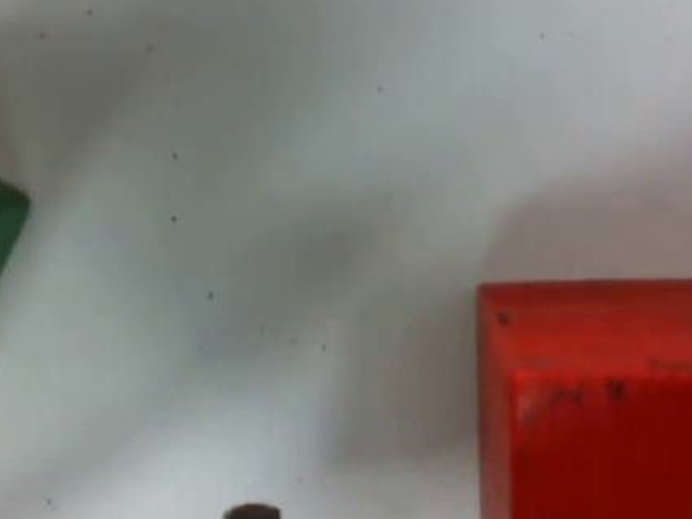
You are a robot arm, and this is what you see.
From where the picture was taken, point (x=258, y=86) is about 5.8 in away.
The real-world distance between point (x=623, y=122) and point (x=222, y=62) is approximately 2.3 in.
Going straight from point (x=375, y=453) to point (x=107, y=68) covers 2.8 in.
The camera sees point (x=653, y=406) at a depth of 3.8 in.
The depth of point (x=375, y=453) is 6.0 in.
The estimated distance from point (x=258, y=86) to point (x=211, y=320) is 1.4 in.
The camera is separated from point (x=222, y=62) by 5.8 in.
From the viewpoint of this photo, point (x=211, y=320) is 5.9 in away.
